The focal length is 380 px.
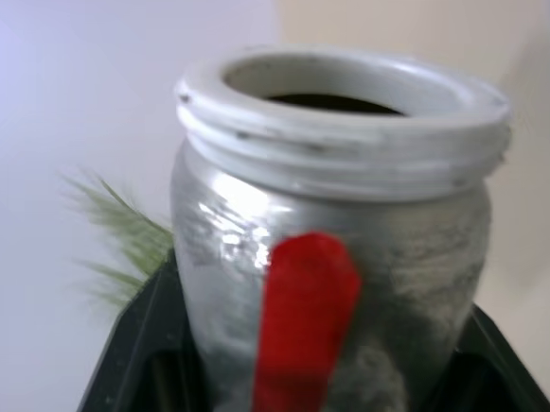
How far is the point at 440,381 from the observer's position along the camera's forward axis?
0.220ft

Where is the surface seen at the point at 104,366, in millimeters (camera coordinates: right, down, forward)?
(-26, 25, 56)

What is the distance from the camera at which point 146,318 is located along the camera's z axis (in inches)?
2.40

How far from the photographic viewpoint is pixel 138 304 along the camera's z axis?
0.064 metres

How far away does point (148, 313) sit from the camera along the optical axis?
62 millimetres

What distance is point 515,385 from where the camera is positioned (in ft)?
0.201

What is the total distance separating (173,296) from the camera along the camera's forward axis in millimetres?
65

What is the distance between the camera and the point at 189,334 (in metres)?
0.061

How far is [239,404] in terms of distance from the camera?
0.198 ft

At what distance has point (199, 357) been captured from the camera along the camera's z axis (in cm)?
6.2
